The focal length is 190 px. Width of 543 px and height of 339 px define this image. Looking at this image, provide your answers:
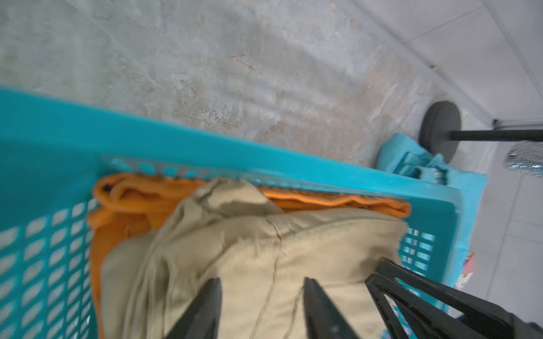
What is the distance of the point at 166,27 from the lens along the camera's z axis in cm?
14.6

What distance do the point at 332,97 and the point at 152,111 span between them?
0.189 meters

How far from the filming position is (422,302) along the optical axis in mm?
137

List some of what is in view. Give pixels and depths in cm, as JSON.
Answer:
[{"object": "orange pants", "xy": [141, 199], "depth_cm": 12.0}]

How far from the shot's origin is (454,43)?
0.865ft

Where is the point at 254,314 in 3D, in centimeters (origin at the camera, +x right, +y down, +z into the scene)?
(-0.8, 8.5, 12.0)

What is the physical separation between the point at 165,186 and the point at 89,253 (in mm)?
69

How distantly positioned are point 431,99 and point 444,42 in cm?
8.5

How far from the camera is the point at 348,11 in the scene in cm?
21.7

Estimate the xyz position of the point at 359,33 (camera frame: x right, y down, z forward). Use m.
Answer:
(0.111, -0.157, 0.230)

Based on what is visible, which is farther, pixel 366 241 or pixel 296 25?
pixel 296 25

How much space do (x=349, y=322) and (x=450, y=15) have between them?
1.121 ft

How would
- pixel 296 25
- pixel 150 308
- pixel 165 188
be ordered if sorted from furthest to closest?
pixel 296 25, pixel 165 188, pixel 150 308

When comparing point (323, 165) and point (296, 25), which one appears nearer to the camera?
point (323, 165)

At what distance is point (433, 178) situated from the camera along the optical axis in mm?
281

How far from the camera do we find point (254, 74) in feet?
0.595

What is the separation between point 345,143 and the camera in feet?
0.815

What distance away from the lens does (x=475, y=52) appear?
27.0 cm
